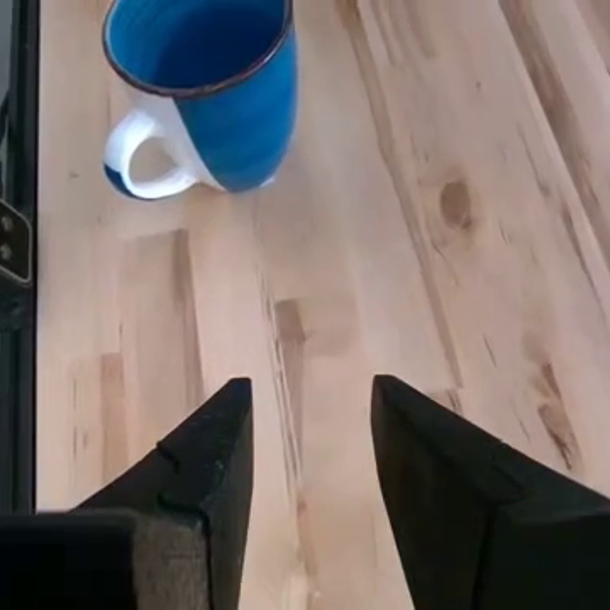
Q1. Ignoring left-right and up-down, how far ahead of the fingers along the tool axis is the mug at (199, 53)?
a) 3.8 inches b) 5.9 inches c) 9.2 inches d) 14.4 inches
A1. c

Q2. Alignment to the mug, two components please: lateral and vertical.
a) 1.9 inches left and 3.2 inches down b) 1.9 inches right and 3.2 inches up c) 1.9 inches left and 3.2 inches up d) 1.9 inches right and 3.2 inches down
A2. c

Q3. What's the distance between the gripper's fingertips and the handle?
a) 7.6 inches b) 5.4 inches
A3. a

